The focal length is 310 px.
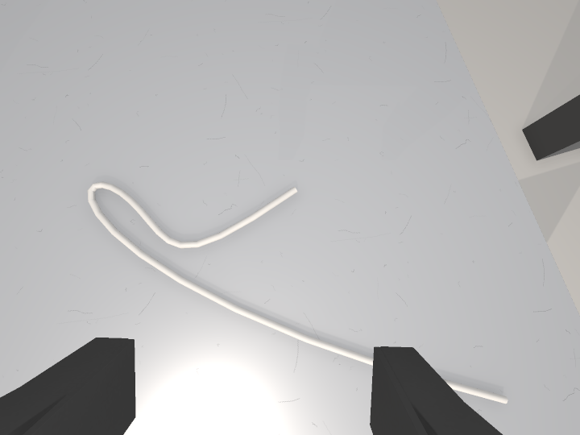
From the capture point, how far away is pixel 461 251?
31.6 centimetres

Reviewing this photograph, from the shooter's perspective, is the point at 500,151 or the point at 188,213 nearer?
the point at 188,213

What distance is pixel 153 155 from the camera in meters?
0.318

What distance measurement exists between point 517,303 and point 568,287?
50.68 inches

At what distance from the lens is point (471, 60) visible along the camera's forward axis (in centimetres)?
142.4

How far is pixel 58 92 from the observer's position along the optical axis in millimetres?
326

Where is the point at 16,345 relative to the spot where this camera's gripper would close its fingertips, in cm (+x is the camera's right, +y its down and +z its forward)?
(-23.0, 6.6, 18.7)

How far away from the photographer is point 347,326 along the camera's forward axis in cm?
29.5

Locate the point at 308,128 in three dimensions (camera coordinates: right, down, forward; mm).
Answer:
(20, -94, 333)

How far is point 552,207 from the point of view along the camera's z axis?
1301mm

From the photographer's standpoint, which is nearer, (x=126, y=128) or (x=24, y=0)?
(x=126, y=128)

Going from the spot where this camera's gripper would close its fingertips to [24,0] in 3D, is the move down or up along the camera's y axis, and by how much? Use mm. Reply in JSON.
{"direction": "up", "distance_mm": 285}

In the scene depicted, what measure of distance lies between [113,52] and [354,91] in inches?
10.38

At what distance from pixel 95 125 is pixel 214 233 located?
0.167 metres

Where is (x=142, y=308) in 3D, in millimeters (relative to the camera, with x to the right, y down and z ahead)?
(-135, 84, 288)

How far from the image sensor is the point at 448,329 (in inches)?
11.80

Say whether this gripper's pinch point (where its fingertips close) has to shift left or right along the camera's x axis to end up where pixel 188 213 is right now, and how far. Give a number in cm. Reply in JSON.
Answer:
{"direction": "left", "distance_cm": 8.9}

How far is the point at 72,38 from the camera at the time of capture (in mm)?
339

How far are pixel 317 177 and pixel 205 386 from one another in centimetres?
22.1

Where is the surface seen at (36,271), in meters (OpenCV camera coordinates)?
(-0.233, 0.049, 0.290)

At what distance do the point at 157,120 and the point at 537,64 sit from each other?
1.793 m

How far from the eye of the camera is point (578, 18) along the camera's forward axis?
150.5 centimetres

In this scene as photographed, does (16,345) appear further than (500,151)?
No

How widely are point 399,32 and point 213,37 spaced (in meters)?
0.213

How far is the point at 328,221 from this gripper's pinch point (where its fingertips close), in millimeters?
235
